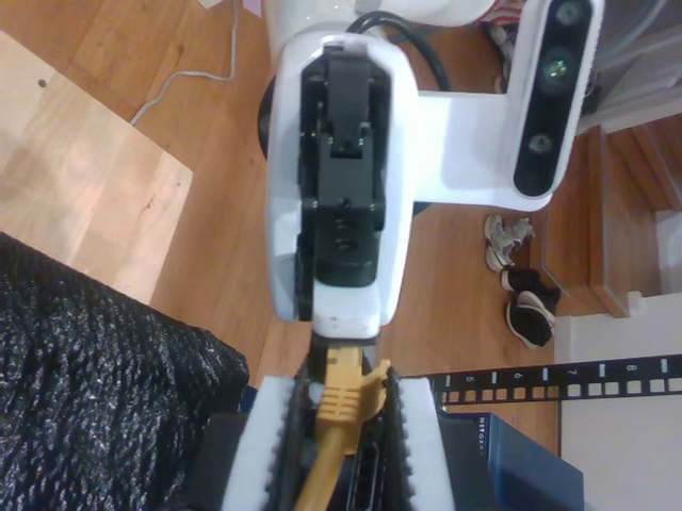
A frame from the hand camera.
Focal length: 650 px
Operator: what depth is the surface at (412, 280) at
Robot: About 257.8 centimetres
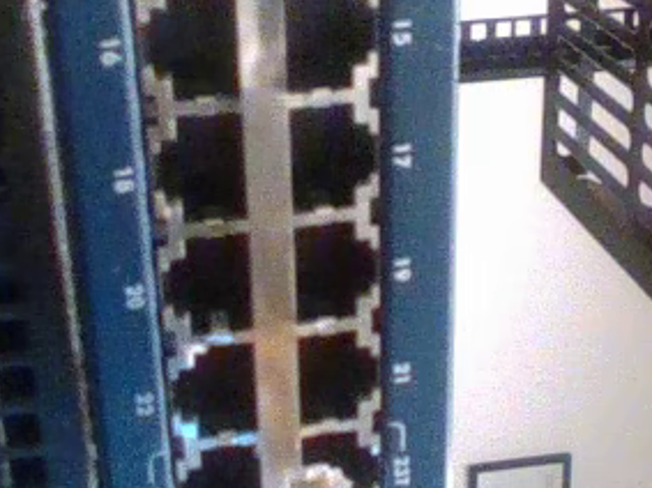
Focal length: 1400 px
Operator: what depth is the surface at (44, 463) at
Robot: About 15.5 centimetres
